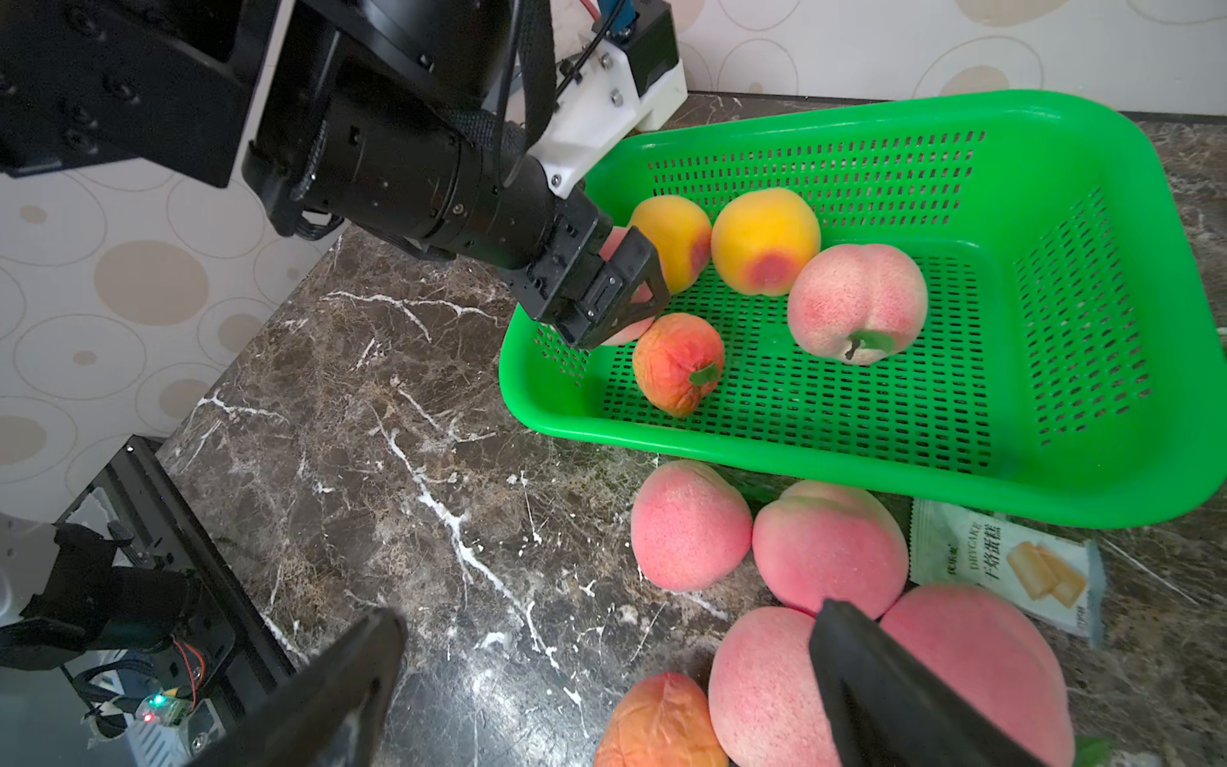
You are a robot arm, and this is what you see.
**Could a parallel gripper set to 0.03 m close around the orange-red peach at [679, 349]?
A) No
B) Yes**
A)

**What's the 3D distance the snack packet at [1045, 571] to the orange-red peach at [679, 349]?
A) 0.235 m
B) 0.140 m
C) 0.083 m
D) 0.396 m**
A)

